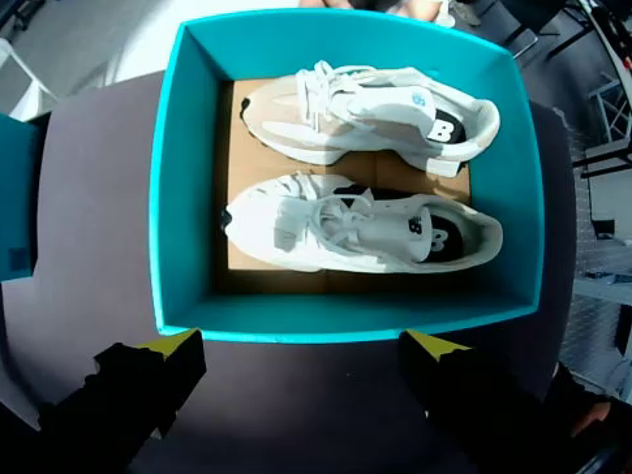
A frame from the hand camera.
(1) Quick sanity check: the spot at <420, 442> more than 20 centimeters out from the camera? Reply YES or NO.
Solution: YES
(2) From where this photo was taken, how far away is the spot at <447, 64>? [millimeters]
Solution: 266 millimeters
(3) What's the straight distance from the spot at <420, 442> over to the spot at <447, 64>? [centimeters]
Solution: 58.4 centimeters
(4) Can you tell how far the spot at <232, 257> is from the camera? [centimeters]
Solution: 33.0 centimeters
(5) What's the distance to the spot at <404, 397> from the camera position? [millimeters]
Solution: 352 millimeters
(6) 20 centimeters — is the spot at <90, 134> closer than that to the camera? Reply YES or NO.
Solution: NO
